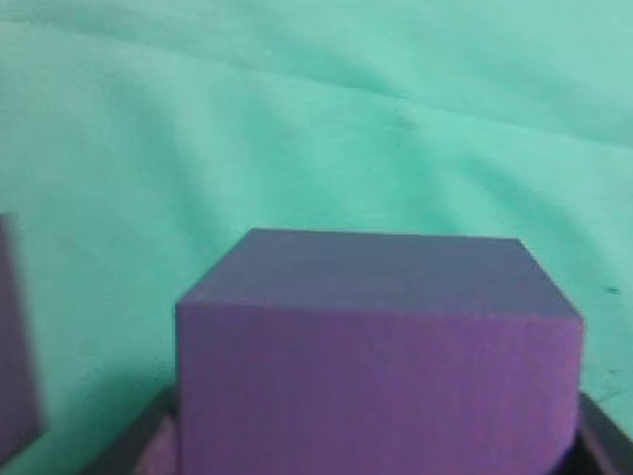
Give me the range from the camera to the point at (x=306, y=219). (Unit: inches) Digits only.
10.4
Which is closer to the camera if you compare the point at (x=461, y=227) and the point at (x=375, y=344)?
point at (x=375, y=344)
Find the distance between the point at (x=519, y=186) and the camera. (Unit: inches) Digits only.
10.0
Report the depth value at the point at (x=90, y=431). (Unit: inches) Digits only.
11.0
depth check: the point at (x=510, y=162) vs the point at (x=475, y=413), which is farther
point at (x=510, y=162)
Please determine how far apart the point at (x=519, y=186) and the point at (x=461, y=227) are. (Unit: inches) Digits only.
1.0
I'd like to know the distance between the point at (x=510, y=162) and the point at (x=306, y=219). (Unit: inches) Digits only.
2.9
